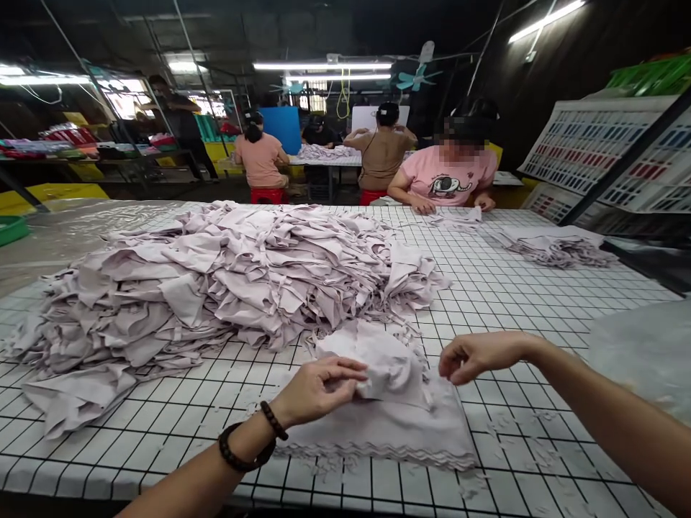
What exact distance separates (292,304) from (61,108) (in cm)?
903.5

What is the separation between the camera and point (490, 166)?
44.04 inches

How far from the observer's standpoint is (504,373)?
44.6cm

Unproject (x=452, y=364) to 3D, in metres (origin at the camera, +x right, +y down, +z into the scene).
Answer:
(0.169, 0.224, 0.369)

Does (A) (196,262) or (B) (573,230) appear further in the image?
(B) (573,230)

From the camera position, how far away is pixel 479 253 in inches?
33.21

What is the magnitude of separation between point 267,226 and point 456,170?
1033mm

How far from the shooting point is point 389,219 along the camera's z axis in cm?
107.7

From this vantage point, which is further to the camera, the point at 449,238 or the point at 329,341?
the point at 449,238

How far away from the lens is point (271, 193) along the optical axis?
2.212 meters

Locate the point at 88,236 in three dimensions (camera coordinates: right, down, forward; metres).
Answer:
(-1.075, -0.123, 0.884)

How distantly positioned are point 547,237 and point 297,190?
274.9 cm

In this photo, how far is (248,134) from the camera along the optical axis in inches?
74.55

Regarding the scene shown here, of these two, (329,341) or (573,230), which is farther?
(573,230)

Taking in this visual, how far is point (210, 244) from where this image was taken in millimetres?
489

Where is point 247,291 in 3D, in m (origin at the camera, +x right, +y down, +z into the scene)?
(-0.202, 0.087, 0.449)

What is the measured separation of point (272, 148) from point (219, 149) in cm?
232.7

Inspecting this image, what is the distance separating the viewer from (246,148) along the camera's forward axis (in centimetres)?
187.8

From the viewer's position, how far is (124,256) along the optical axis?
0.438m

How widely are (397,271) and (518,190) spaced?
156.0 centimetres

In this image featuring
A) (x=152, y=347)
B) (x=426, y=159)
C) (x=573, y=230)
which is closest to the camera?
(x=152, y=347)

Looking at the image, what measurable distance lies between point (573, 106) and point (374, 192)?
1.276 metres

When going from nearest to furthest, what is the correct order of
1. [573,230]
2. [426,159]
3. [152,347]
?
[152,347] < [573,230] < [426,159]
